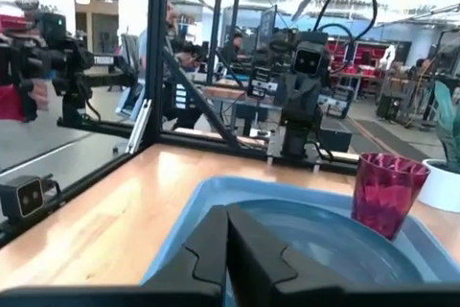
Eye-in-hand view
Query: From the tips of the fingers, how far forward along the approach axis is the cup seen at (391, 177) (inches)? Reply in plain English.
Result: The remaining forward travel before the fingers are even with the cup seen at (391, 177) is 11.6 in.
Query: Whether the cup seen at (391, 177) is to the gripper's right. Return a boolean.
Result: True
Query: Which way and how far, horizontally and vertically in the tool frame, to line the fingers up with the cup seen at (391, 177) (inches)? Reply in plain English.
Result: The alignment correction needed for the cup seen at (391, 177) in the gripper's frame is 9.8 in to the right and 4.0 in down.
